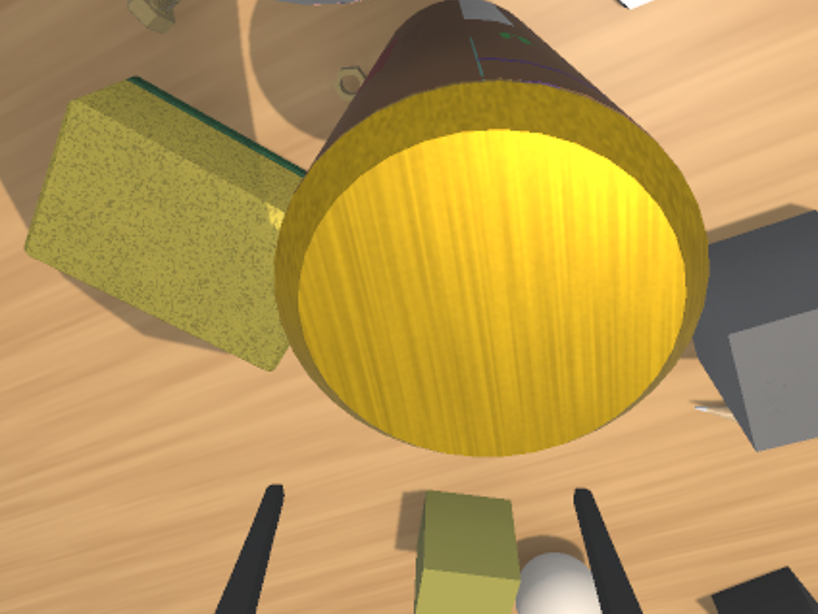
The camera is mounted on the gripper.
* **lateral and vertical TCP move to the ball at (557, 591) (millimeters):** 59 to the right and 146 down
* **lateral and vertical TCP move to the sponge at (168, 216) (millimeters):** 77 to the left and 33 up
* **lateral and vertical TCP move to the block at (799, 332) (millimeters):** 105 to the right and 8 up
